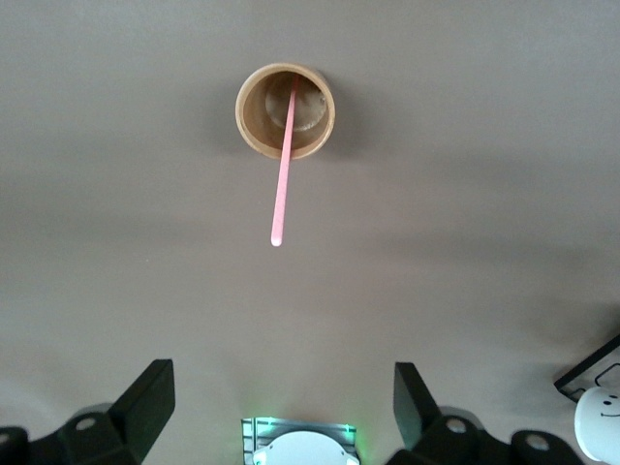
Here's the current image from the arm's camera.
Input: If the photo were a map with north at the top, would the pink chopstick at (283, 179) be north of the tan cup at (262, 108)?
A) no B) yes
Output: A) no
Input: A scan reads the image's pixels row by row starting from the top. Which does it reach first, the tan cup at (262, 108) or the pink chopstick at (283, 179)?
A) the tan cup B) the pink chopstick
Output: A) the tan cup
Input: If this image were rotated 180 degrees, which side of the tan cup at (262, 108) would the gripper be on, right or left?
A) right B) left
Output: B) left
